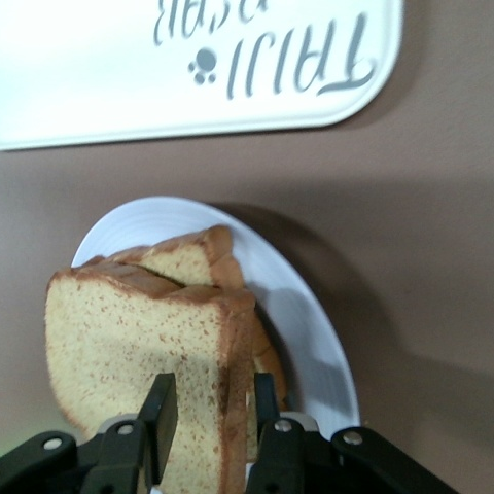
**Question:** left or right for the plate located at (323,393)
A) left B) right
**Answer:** B

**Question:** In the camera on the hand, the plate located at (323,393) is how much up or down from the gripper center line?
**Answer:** Down by 1.2 cm

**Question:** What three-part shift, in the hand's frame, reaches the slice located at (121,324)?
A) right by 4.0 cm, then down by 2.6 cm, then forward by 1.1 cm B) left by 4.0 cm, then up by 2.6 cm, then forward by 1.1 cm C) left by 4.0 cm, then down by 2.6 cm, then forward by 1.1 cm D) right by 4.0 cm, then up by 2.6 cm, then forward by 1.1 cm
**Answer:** B

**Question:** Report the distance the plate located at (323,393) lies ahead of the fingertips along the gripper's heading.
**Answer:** 2.3 cm

